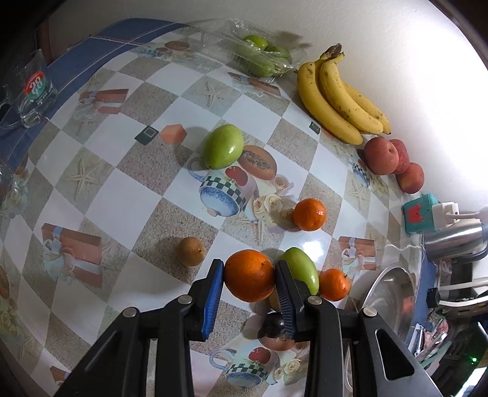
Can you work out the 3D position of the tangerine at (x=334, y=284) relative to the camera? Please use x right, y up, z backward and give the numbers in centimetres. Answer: (9.5, -7.6, -17.8)
